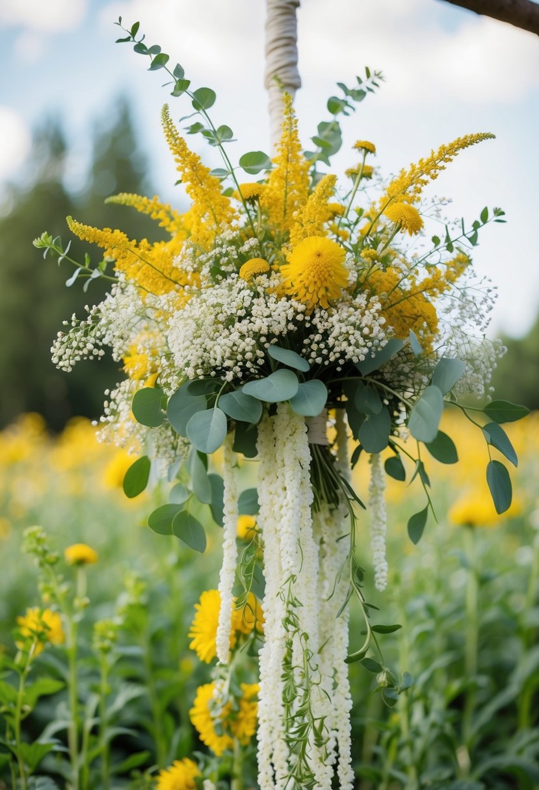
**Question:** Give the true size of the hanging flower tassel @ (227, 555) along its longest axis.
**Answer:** 199 mm.

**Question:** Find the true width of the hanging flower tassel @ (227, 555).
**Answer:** 11 mm.

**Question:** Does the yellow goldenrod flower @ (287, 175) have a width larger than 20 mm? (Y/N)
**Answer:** Y.

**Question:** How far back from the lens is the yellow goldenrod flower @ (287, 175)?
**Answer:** 918 mm.

